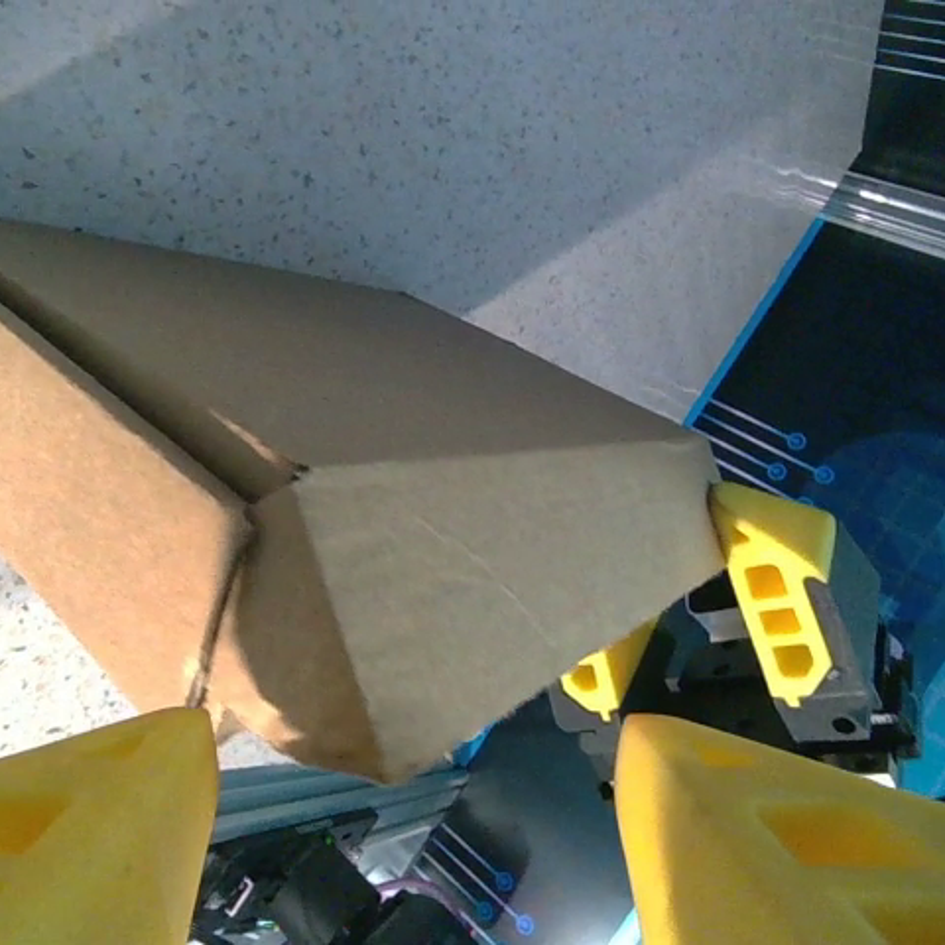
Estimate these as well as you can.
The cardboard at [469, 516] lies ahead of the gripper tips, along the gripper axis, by 42 mm.
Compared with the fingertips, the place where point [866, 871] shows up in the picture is lower.
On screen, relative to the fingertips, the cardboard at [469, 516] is higher.
